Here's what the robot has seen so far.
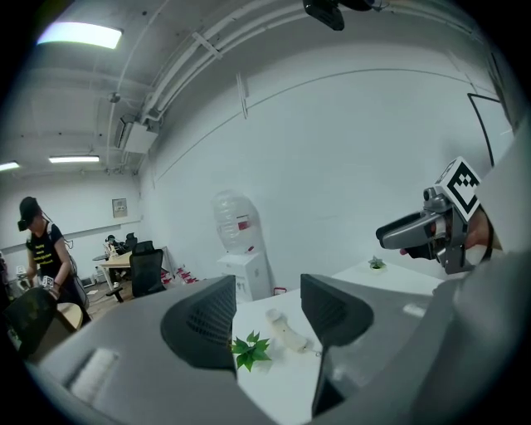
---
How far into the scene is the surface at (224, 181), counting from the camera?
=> About 45.7 inches
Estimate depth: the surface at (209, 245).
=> About 55.1 inches
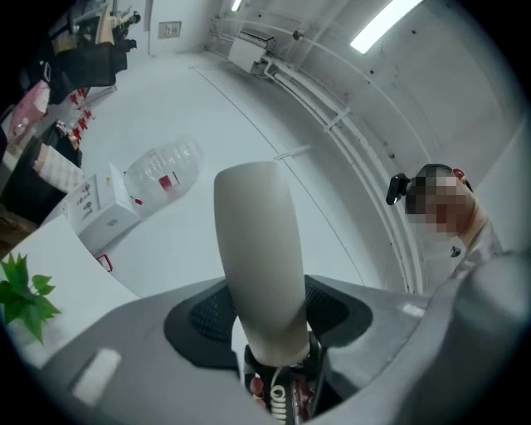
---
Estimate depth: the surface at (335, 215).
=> About 52.3 inches
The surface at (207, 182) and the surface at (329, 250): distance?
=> About 48.3 inches
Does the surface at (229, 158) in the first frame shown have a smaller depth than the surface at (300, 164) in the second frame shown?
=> Yep
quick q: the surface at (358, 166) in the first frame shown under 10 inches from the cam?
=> Nope
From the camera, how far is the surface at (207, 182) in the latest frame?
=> About 33.9 inches
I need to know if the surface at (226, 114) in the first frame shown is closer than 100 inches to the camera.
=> Yep
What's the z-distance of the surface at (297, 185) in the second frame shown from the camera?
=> About 47.5 inches
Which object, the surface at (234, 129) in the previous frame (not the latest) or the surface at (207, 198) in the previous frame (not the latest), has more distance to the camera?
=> The surface at (207, 198) in the previous frame (not the latest)
